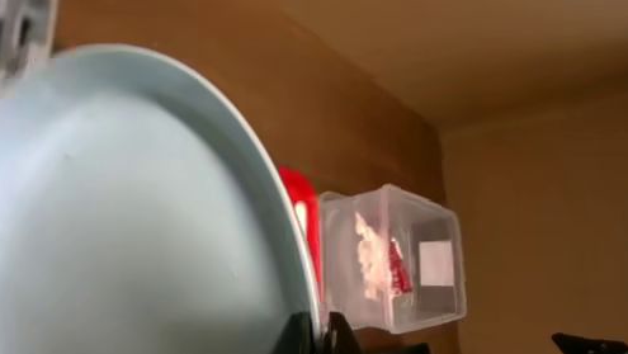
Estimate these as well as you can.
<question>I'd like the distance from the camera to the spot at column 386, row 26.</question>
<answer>0.651 m</answer>
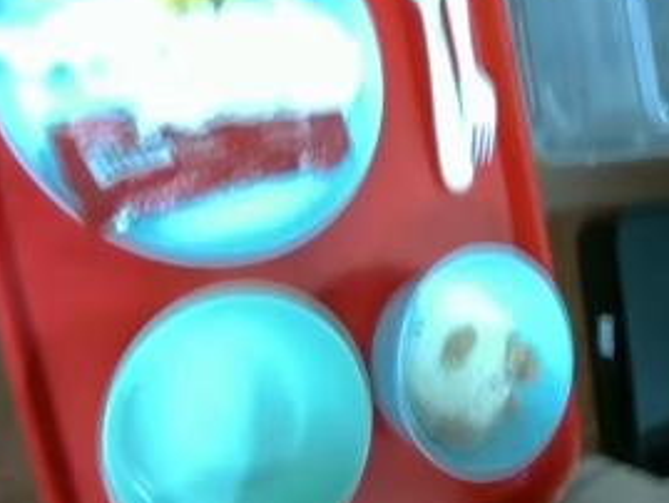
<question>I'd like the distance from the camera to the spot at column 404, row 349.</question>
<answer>0.408 m</answer>
